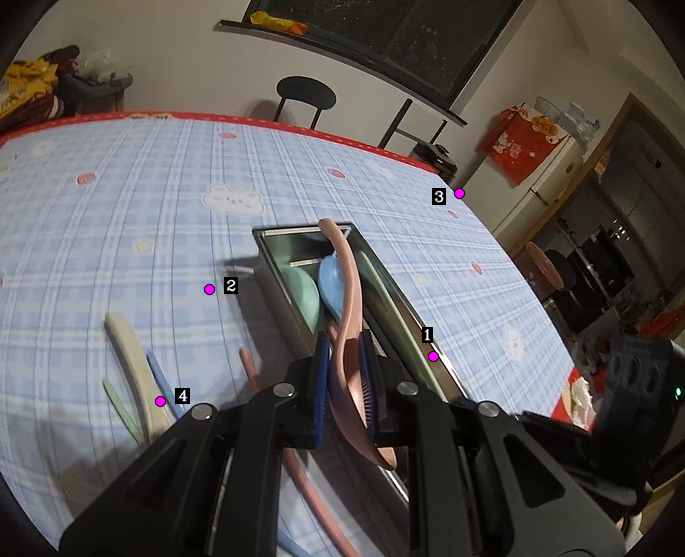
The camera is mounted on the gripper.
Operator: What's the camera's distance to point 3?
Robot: 1809 mm
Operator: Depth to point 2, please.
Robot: 177 mm
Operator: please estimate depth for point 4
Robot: 108 mm
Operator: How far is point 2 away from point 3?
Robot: 2014 mm
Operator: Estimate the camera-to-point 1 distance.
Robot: 183 mm
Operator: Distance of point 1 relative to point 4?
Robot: 185 mm
